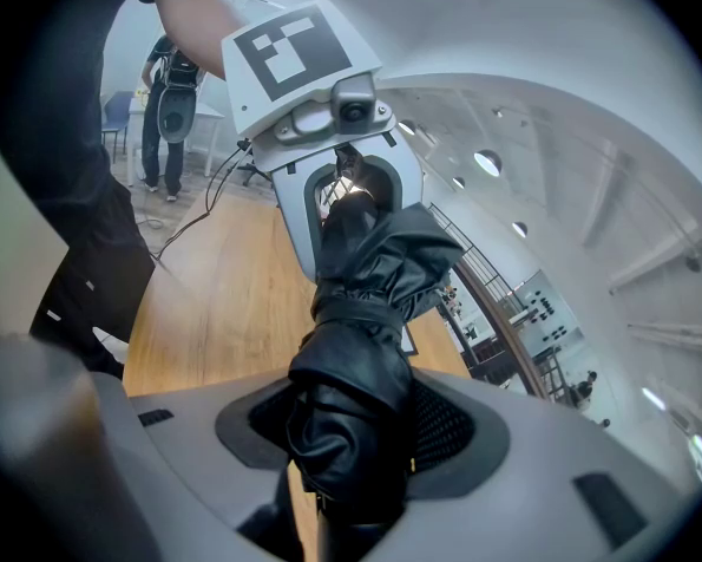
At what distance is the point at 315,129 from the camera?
90mm

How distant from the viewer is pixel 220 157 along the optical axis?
87.77 inches

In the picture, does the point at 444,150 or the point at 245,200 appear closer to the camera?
the point at 245,200

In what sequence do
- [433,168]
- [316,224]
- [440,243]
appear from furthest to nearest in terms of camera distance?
[433,168], [316,224], [440,243]

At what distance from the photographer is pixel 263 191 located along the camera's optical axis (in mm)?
2305

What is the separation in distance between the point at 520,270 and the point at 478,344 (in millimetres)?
2742

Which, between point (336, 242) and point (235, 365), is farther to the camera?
point (235, 365)

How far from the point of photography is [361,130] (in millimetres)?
98

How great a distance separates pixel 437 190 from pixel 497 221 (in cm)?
227.0

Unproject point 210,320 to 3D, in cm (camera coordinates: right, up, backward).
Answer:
(-26.8, -7.4, -29.0)

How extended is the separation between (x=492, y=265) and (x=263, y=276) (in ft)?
20.696

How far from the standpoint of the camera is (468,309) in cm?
380.9

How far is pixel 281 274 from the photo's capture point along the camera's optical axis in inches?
18.02

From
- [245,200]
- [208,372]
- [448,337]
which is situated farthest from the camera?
[448,337]

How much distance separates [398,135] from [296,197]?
0.084 meters

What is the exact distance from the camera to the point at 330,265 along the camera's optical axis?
122mm

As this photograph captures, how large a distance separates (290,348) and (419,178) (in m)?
0.358

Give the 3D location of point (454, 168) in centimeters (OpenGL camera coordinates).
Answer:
(325.8, 361.6, -464.3)

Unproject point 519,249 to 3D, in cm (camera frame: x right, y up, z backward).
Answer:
(488.2, 94.0, -395.1)

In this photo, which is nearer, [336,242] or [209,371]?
[336,242]

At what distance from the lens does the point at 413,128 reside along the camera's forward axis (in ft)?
12.700

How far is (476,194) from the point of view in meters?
4.622

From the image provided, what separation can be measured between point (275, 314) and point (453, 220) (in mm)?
6627
